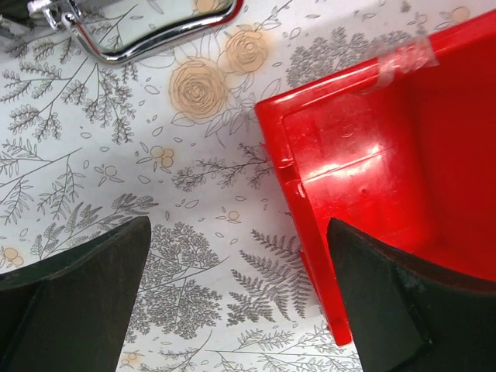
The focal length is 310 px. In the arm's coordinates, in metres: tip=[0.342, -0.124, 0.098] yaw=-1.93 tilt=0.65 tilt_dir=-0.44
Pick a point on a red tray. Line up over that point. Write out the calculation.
Red tray: pixel (395, 160)
Spot straight below the gripper: (233, 189)
Error right in the picture ≈ 0.117 m
Error up in the picture ≈ 0.021 m
Picture right, in the arm's axes = (cos(yaw), sin(yaw)) = (cos(-1.93), sin(-1.93)) = (-0.352, -0.936)
Picture up, in the arm's axes = (-sin(yaw), cos(yaw)) = (0.936, -0.352)
Move = error right · picture right + error up · picture up = 0.117 · (-0.352, -0.936) + 0.021 · (0.936, -0.352) = (-0.022, -0.117) m
Goal = tip + move = (0.342, -0.124) + (-0.022, -0.117) = (0.320, -0.241) m
Distance to move = √((-0.022)² + (-0.117)²) = 0.119 m
Lined up before the move (within 0.02 m)? 0.119 ≥ 0.02, so no
